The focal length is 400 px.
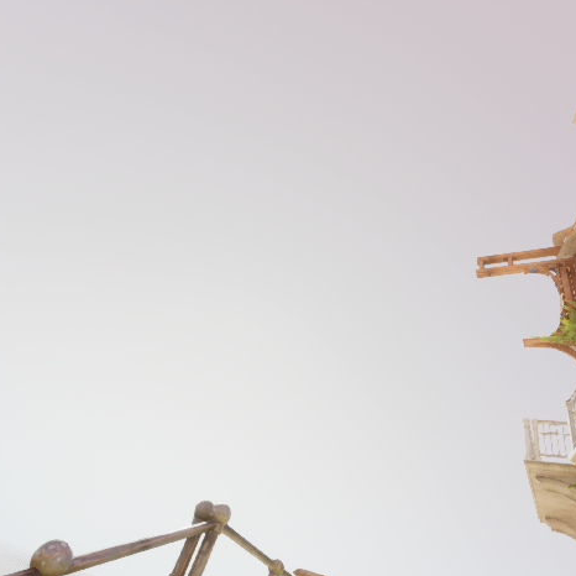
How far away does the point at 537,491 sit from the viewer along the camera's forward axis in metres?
9.35

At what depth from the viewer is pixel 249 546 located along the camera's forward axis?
7.82 ft

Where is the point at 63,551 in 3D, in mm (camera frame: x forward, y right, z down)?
(1214, -643, 772)

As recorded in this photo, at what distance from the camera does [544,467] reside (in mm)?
8568

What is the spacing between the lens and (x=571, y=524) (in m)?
9.66

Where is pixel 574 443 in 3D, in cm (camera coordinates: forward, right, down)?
(688, 538, 290)

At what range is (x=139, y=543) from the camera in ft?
4.87

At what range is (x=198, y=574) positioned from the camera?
1.78 metres

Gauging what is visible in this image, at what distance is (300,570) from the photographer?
3.68 m

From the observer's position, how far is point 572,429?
7.07 metres

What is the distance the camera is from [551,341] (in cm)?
1094
